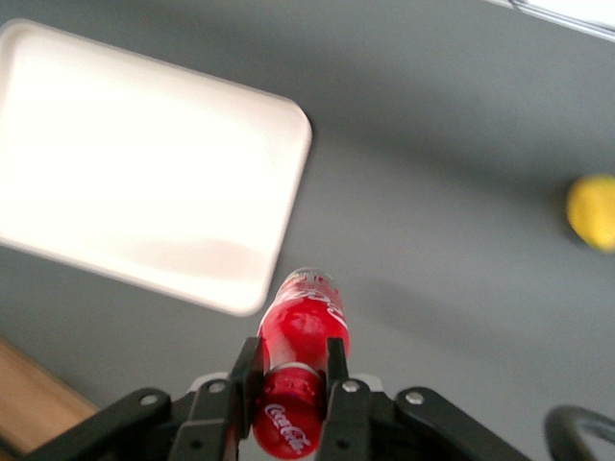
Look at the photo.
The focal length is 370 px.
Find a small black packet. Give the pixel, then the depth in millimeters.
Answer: No small black packet in this image.
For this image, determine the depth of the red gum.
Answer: Not visible.
Locate the small red coke bottle and estimate the distance from the camera (millimeters).
Answer: (300, 338), 160 mm
How far is the point at (438, 67) from me, looking through this camera?
Answer: 426 mm.
